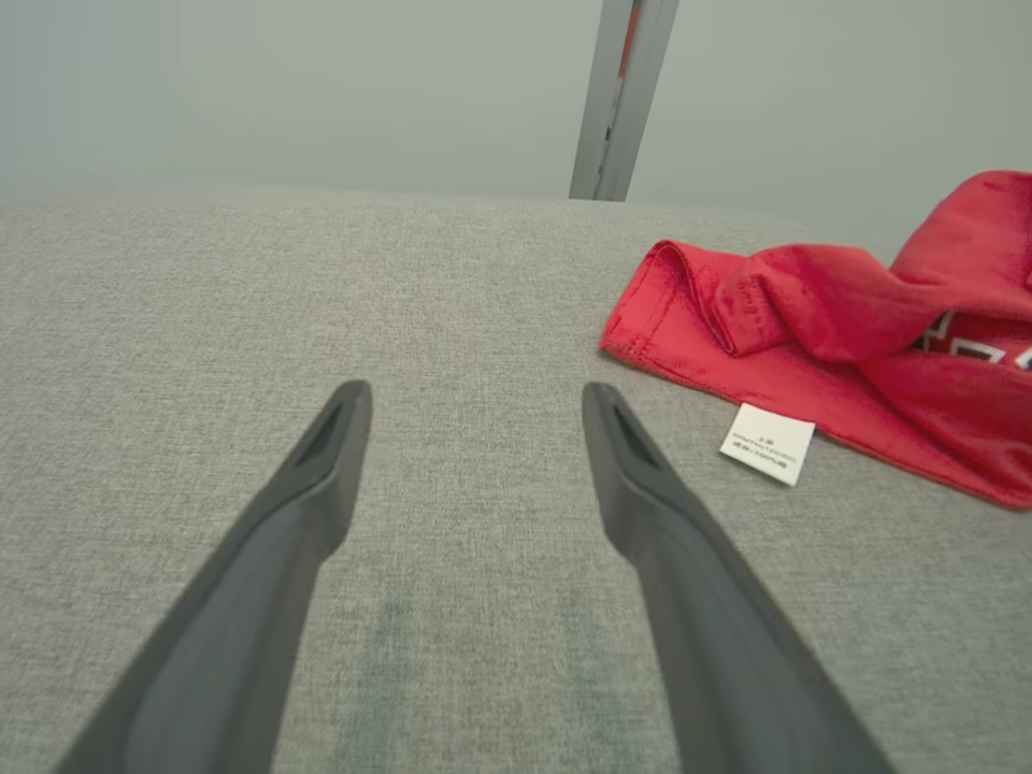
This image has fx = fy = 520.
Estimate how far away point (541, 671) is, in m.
0.13
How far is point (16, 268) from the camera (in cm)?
26.1
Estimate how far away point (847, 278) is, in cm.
20.1
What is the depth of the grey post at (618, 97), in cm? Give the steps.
Physical size ≈ 7.6 cm
Edge pixels: (587, 92), (652, 104)
Size in pixels = √((652 - 587)² + (104 - 92)²) = 66 px
Depth = focal length · physical size / size in pixels = 520 · 7.6 / 66 = 59.9 cm
